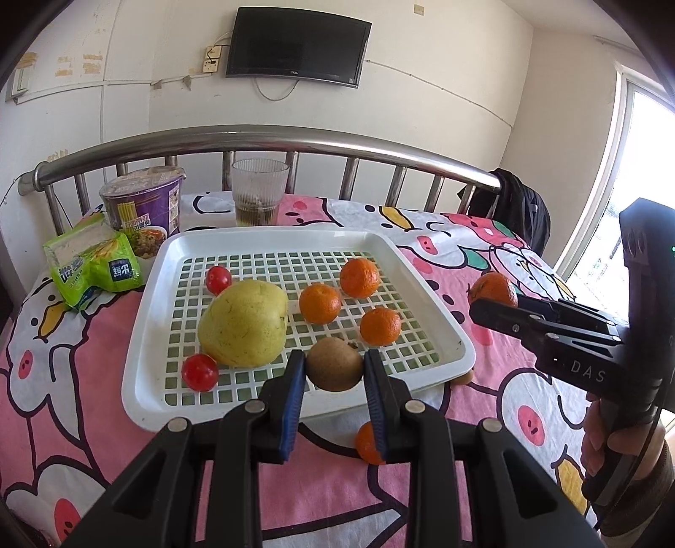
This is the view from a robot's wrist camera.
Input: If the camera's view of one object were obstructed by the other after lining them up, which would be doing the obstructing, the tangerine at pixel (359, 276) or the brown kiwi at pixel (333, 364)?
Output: The brown kiwi
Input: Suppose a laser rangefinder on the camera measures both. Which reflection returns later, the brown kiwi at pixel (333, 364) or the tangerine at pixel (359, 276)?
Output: The tangerine
